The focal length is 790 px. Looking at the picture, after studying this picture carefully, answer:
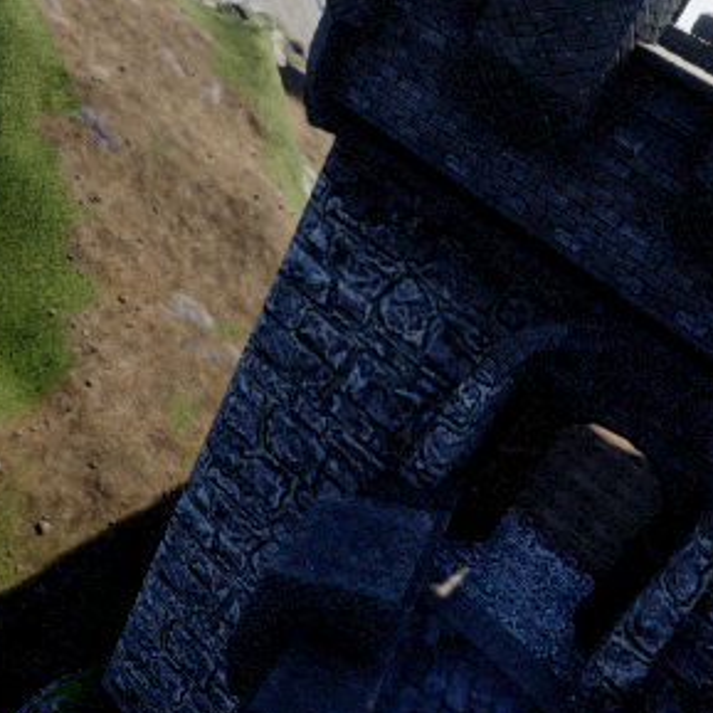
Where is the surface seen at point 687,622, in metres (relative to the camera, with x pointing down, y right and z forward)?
(2.97, 3.76, 8.95)

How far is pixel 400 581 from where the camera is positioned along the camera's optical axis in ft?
25.3

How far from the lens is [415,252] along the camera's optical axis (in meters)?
9.44

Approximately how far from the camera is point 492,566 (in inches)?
446

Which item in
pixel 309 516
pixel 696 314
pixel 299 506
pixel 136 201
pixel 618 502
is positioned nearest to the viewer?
pixel 696 314

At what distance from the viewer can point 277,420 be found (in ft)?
38.5

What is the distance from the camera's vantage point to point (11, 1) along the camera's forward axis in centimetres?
3504

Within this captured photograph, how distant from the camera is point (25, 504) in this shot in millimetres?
21643

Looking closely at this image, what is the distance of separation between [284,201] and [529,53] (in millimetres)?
30918

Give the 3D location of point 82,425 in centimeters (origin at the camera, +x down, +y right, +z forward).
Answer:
(181, -772, 2393)

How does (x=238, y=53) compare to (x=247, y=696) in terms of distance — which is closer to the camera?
(x=247, y=696)

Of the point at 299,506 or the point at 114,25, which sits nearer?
the point at 299,506

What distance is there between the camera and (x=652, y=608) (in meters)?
8.94

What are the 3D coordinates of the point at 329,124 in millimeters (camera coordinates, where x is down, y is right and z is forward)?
(-2834, -304, 9362)

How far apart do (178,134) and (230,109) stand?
500 centimetres

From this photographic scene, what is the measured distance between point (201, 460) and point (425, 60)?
743 cm

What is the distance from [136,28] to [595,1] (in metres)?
38.0

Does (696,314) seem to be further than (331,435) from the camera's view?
No

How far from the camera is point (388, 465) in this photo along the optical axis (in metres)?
10.8

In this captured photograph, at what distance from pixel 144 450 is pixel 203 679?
10.6 metres

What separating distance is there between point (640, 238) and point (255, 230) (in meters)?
27.9

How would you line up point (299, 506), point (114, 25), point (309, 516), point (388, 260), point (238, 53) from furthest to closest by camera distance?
point (238, 53), point (114, 25), point (299, 506), point (388, 260), point (309, 516)

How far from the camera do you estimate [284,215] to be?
118ft
